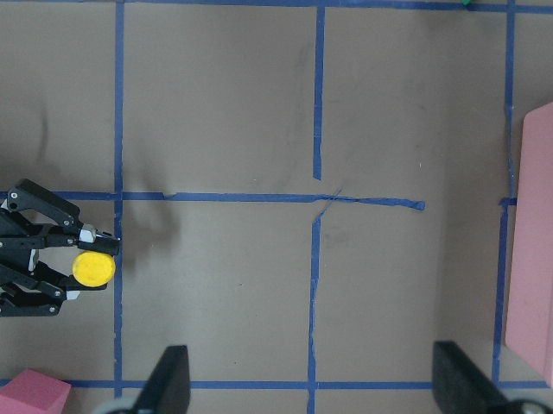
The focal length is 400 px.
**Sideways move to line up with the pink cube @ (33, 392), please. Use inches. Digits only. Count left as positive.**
+11.7

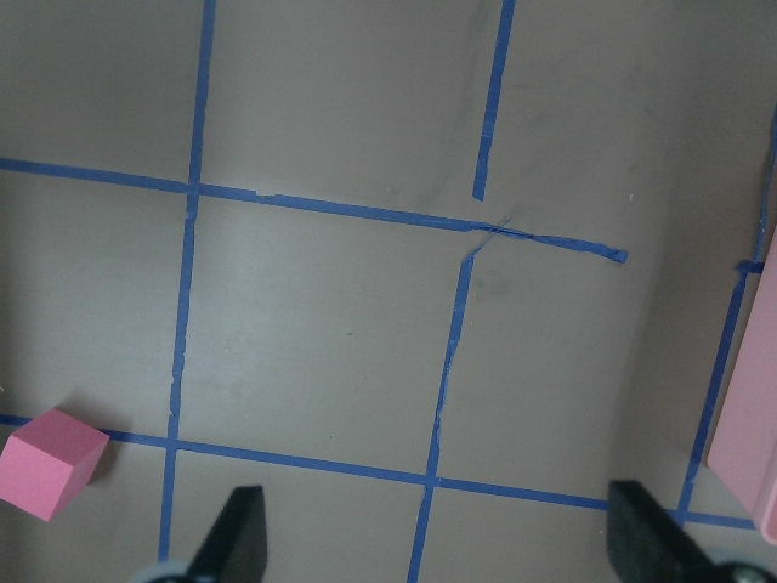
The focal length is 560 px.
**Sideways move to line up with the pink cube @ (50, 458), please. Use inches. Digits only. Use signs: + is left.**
+11.6

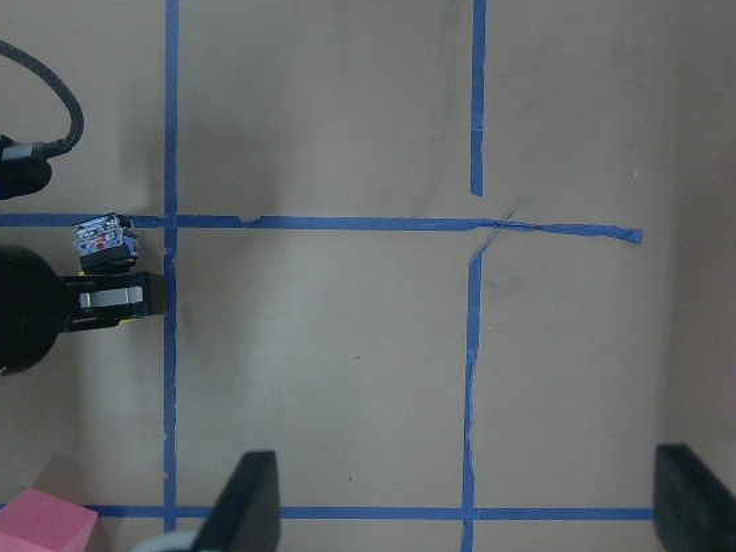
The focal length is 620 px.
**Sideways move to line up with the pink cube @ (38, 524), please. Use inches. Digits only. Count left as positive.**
+11.7

